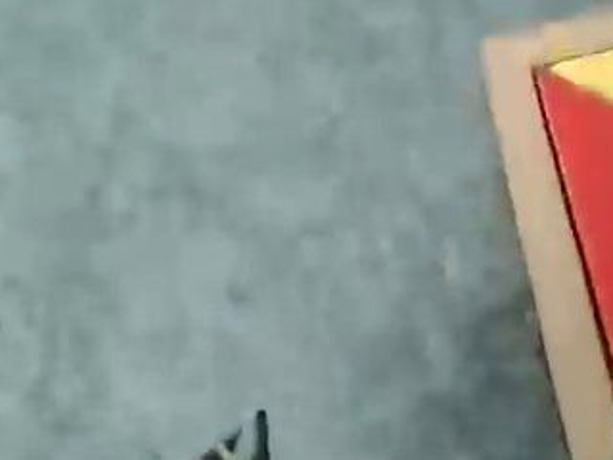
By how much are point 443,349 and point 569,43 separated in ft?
0.236

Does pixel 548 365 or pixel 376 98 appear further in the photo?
pixel 376 98

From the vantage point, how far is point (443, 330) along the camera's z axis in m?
0.175

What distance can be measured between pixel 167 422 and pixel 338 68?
0.290 feet

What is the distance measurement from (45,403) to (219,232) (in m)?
0.053

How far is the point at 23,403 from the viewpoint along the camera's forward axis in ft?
0.628

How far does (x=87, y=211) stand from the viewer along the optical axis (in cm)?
20.5

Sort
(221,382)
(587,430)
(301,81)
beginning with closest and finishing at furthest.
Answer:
(587,430)
(221,382)
(301,81)

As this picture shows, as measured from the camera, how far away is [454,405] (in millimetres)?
169

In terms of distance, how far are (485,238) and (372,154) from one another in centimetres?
3.2

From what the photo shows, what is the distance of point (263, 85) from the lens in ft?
0.675

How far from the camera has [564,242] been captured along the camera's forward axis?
17.3 centimetres

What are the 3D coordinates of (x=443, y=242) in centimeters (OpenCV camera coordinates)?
(2.9, 0.3, 18.1)

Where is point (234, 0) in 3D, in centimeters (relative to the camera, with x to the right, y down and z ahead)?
(-1.7, -5.5, 21.6)

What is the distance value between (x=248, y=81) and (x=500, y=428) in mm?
99

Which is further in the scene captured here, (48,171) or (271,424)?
(48,171)

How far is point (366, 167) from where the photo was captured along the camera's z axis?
19.2cm

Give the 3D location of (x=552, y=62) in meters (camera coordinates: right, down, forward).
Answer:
(0.053, -0.036, 0.187)

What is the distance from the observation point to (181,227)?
198mm

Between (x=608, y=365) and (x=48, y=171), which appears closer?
(x=608, y=365)

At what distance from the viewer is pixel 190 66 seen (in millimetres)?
213

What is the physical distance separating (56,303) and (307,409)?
0.064 m

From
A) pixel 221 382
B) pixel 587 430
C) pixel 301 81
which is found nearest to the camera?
pixel 587 430
